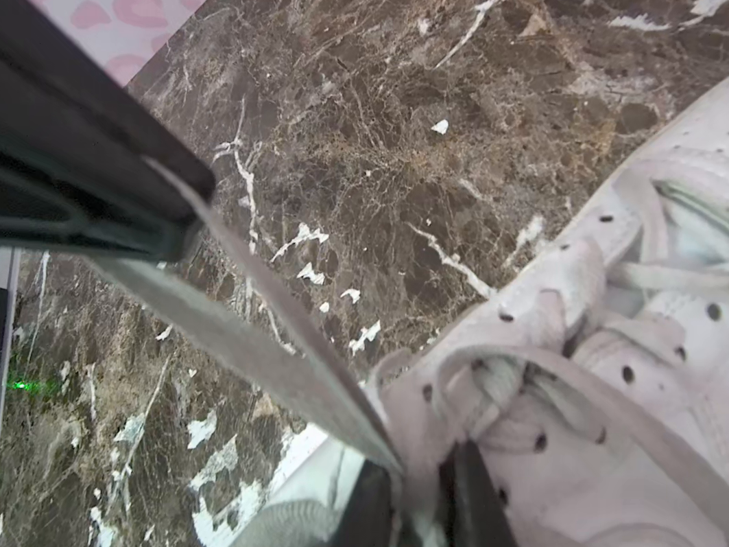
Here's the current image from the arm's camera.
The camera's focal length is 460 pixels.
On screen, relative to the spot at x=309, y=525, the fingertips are higher.
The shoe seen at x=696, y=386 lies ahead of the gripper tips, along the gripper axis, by 1.5 cm.
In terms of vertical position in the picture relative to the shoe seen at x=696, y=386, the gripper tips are further down.
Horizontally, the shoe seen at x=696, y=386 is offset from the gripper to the right.
